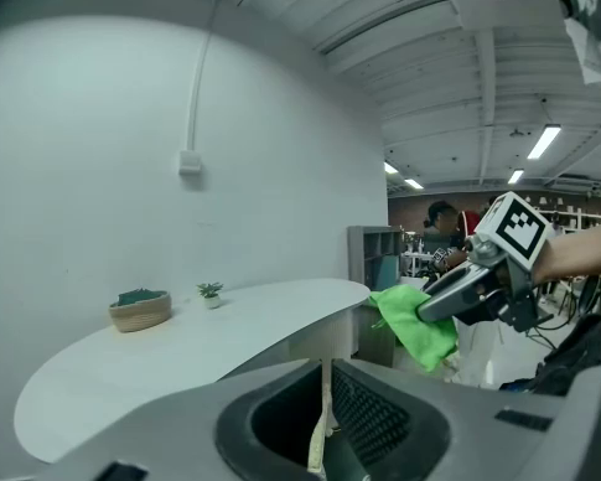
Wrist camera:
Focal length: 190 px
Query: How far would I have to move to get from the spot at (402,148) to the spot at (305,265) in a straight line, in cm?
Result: ~358.9 centimetres
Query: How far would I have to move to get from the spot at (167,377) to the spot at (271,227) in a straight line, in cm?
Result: ~82.9 centimetres
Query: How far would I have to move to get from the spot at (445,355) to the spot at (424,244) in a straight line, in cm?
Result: ~376.7 centimetres
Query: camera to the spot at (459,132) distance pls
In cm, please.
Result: ~216.5 centimetres
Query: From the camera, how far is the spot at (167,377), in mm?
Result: ~276 millimetres
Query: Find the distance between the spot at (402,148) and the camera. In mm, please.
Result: ~3322 millimetres
